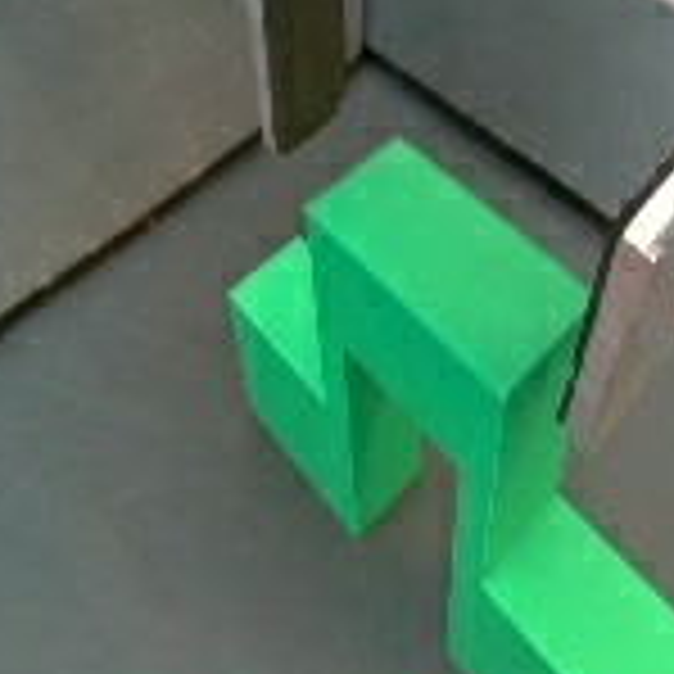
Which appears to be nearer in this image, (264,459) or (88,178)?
(264,459)

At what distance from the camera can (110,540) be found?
0.24m

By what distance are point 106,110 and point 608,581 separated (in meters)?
0.25

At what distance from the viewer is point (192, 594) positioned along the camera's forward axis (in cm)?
22.7

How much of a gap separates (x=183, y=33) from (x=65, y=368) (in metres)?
0.13

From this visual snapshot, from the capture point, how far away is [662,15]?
27.7cm

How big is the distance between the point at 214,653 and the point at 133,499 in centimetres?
5.5

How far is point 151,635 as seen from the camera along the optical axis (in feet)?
0.72

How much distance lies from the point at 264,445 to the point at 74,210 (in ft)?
0.39

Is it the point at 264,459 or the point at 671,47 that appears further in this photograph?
the point at 671,47

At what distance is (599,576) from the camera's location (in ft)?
0.56

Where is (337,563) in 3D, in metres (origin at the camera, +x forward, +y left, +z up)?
(0.229, 0.000, -0.055)

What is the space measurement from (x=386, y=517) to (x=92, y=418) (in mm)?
114

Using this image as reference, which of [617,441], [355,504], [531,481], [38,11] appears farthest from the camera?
[38,11]

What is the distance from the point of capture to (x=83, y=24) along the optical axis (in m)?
0.31

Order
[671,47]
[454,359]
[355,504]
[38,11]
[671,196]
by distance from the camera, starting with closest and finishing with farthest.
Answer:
[671,196] < [454,359] < [355,504] < [671,47] < [38,11]

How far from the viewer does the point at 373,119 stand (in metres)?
0.36

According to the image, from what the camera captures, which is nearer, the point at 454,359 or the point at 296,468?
the point at 454,359

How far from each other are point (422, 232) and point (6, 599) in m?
0.17

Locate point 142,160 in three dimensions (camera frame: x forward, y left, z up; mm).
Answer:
(320, 85, 58)

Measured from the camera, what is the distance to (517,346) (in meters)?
0.14

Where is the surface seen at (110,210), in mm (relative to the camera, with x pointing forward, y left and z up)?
(314, 96, 40)

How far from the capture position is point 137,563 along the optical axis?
235 mm
